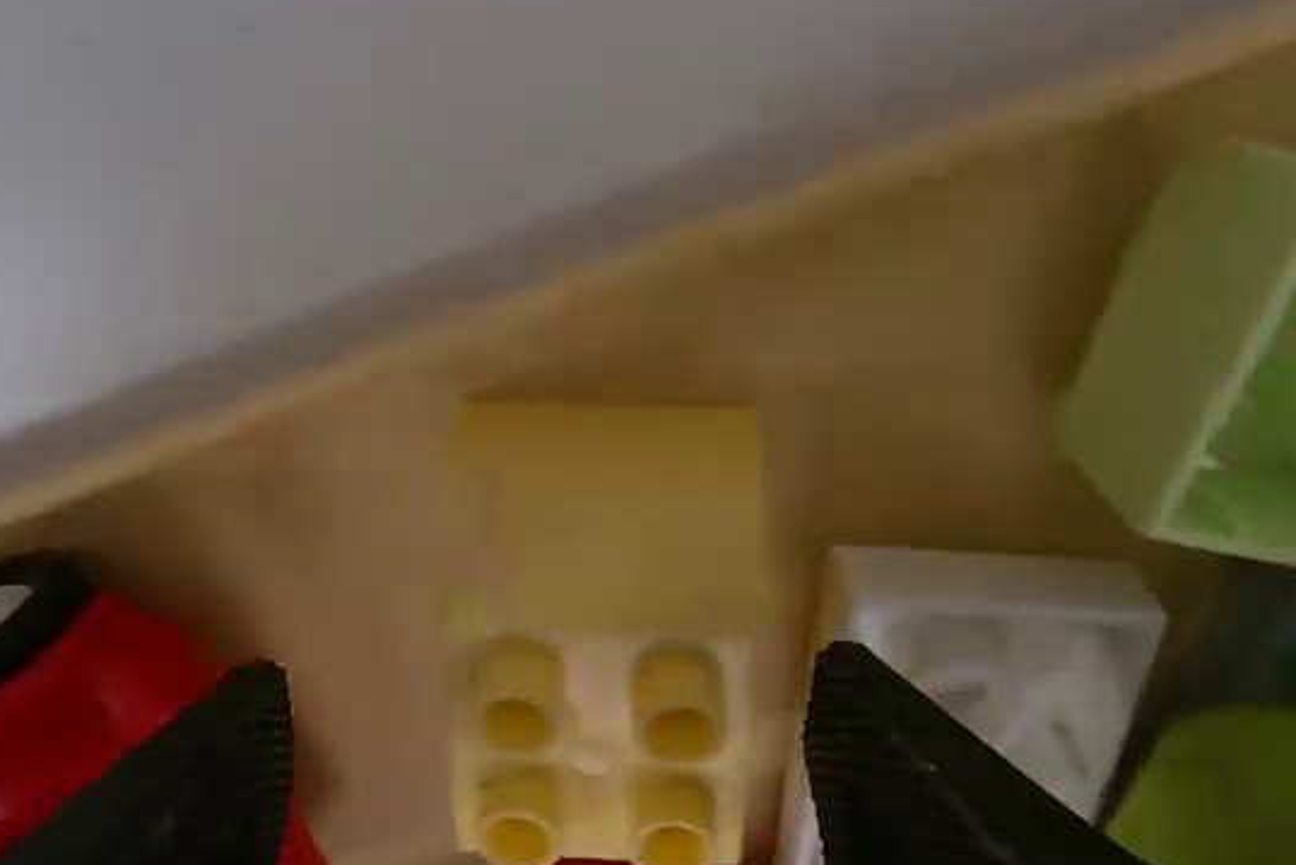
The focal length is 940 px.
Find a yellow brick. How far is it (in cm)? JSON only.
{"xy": [610, 526], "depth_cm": 10.0}
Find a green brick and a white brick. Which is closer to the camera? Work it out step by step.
Green brick: pixel (1200, 343), depth ≈ 8.1 cm
White brick: pixel (996, 671), depth ≈ 10.5 cm
Comparison: 8.1 < 10.5
Answer: green brick
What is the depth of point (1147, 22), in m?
0.088
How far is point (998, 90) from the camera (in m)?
0.092
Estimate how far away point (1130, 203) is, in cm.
9.4
